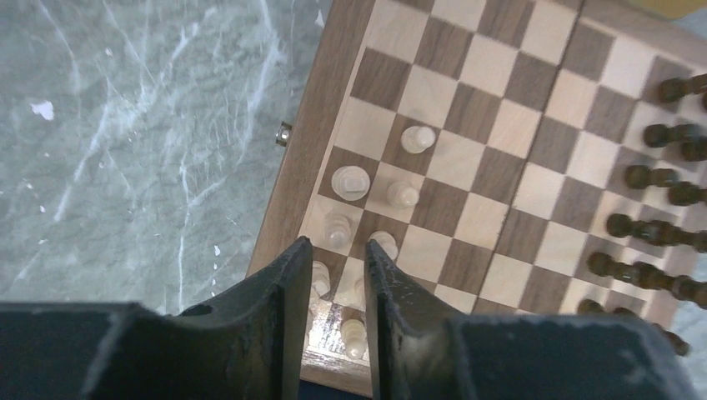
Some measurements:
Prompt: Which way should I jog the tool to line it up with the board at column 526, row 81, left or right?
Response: right

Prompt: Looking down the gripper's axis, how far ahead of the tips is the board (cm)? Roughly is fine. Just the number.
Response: 12

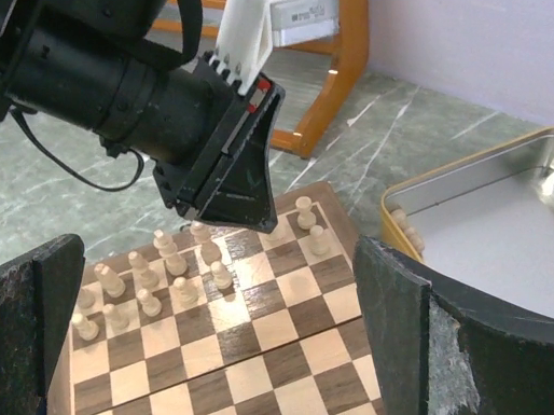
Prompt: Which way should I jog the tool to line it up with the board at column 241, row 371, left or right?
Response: right

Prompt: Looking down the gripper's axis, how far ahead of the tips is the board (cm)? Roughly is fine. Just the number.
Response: 4

